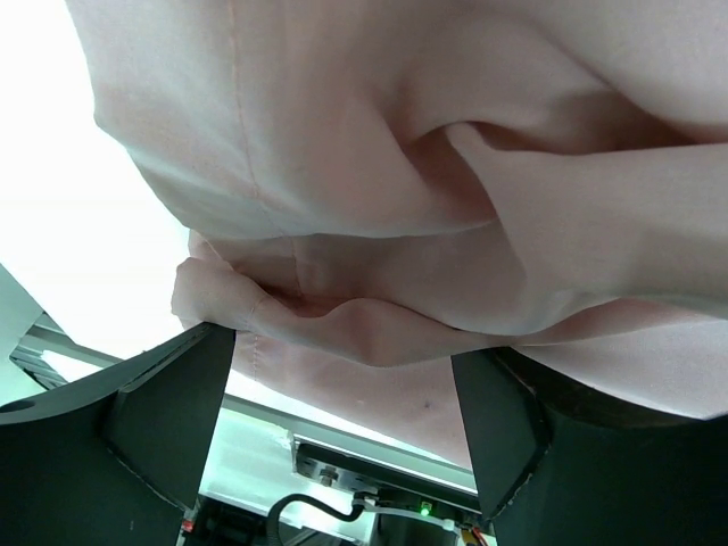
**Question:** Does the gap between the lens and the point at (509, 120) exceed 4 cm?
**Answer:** yep

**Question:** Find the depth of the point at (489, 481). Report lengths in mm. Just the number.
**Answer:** 106

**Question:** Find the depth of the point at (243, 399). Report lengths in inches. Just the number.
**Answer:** 11.7

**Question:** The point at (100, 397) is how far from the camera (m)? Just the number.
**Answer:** 0.079

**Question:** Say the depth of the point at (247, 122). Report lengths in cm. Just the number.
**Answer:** 8.2

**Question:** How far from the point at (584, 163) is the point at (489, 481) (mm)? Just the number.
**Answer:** 75

